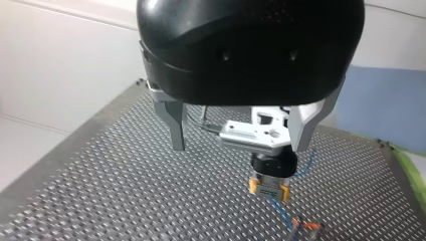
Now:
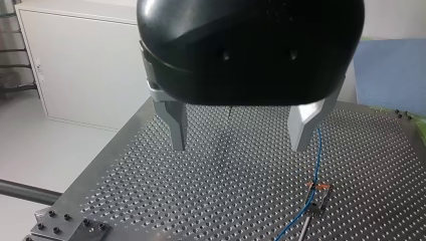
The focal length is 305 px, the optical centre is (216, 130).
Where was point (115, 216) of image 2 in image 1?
[51, 232]
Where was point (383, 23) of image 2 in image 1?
[367, 53]
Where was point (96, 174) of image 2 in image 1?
[38, 177]
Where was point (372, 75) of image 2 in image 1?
[354, 103]
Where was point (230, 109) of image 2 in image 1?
[207, 120]
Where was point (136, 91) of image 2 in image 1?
[107, 93]
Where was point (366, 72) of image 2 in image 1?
[348, 99]
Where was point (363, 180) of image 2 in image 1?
[345, 211]
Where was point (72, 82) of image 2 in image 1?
[38, 76]
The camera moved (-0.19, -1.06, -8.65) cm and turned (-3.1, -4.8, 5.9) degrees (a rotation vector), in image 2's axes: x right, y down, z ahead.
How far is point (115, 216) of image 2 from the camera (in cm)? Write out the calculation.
In image 1: (51, 232)
Lens distortion: small
Corrected for the turn = (51, 232) rotated by (3.1, 4.8, -5.9) degrees = (95, 225)
Shift in x = 95 - 115 = -20 px
Pixels from centre = 95 - 216 = -121 px
Depth = (focal length * move right - pixels from centre * move ahead) / shift = (305 * (-0.19) - (-121) * (-8.65)) / (-20) = (-57.95 - 1046.65) / (-20) = -1104.6 / (-20) = 55.2 cm
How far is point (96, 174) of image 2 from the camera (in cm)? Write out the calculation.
In image 1: (38, 177)
Lens distortion: small
Corrected for the turn = (38, 177) rotated by (3.1, 4.8, -5.9) degrees = (77, 174)
Shift in x = 77 - 96 = -19 px
Pixels from centre = 77 - 216 = -139 px
Depth = (focal length * move right - pixels from centre * move ahead) / shift = (305 * (-0.19) - (-139) * (-8.65)) / (-19) = (-57.95 - 1202.35) / (-19) = -1260.3 / (-19) = 66.3 cm
